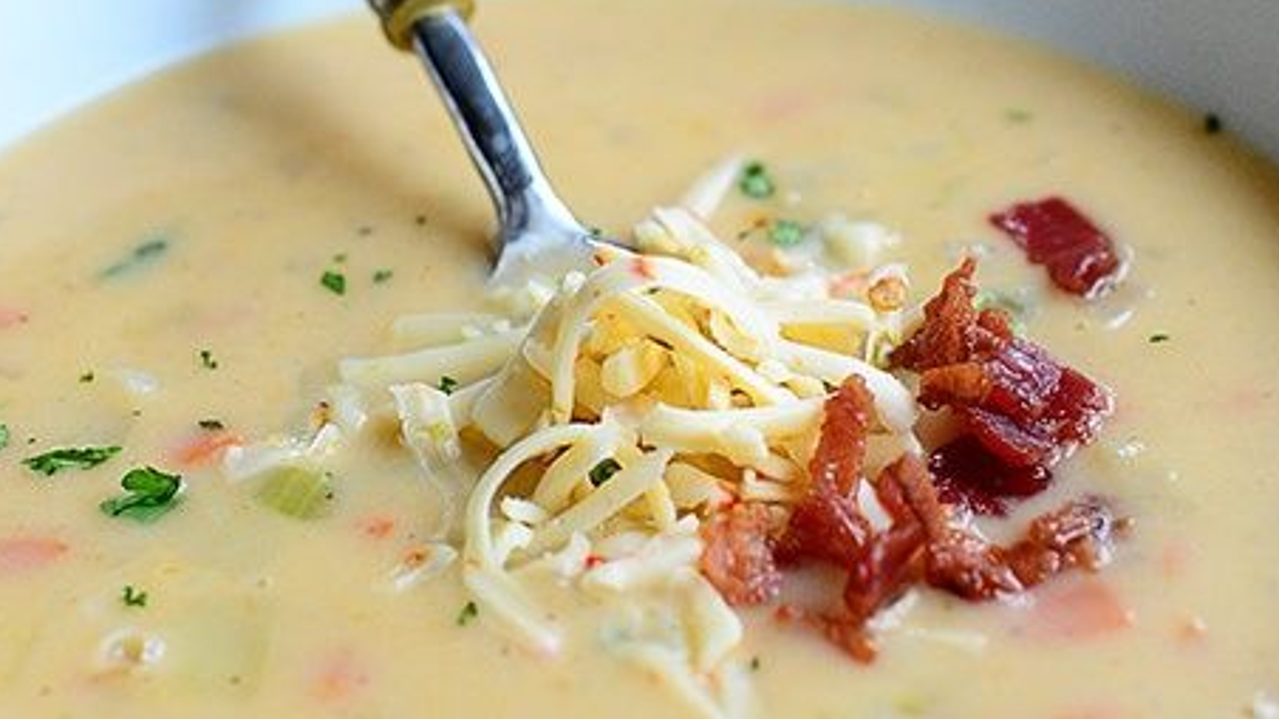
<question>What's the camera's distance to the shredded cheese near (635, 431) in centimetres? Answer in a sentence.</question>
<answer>Relative to the camera, the shredded cheese near (635, 431) sits at a depth of 48.8 cm.</answer>
